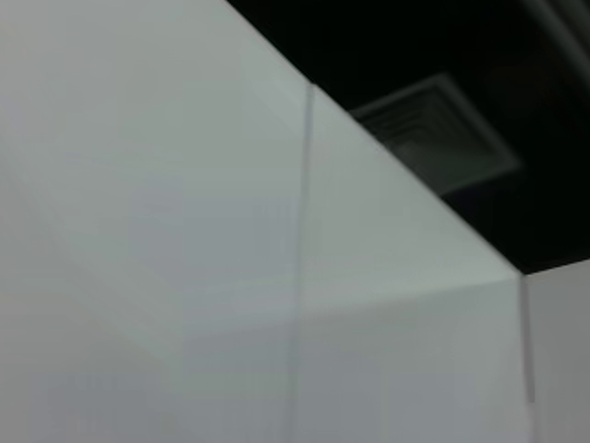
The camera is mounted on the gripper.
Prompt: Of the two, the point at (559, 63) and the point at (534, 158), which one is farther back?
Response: point at (534, 158)

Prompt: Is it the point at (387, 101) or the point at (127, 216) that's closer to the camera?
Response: point at (127, 216)

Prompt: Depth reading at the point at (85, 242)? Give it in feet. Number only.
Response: 2.2

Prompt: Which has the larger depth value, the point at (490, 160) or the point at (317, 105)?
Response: point at (490, 160)

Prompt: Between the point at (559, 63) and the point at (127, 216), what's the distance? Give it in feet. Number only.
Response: 7.2

